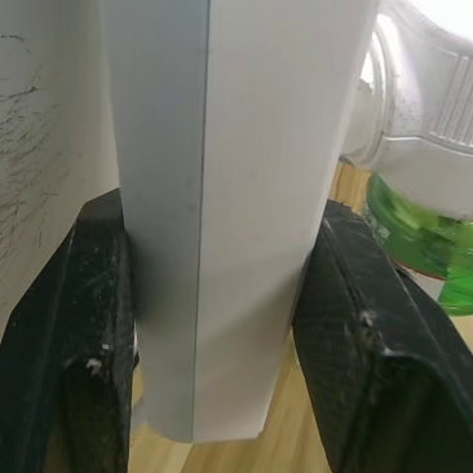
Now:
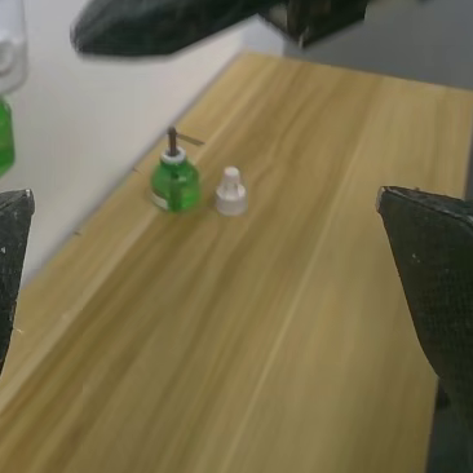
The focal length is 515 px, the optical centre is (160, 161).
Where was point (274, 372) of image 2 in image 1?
out of view
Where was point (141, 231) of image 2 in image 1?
hidden
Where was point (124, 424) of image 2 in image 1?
out of view
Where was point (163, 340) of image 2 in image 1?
out of view
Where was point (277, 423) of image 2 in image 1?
out of view
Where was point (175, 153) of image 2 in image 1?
hidden
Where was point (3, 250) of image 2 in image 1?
on the gripper
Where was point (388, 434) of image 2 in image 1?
out of view
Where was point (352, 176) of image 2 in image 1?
hidden
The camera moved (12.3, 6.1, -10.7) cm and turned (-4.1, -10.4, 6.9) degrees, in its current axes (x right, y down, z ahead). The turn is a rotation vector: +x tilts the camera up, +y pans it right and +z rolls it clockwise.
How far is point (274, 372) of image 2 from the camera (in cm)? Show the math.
In image 1: out of view, so can't triangulate
Depth ~ 32.9 cm
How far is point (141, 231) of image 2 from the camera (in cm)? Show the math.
In image 1: hidden, so can't triangulate
Depth ~ 44.3 cm
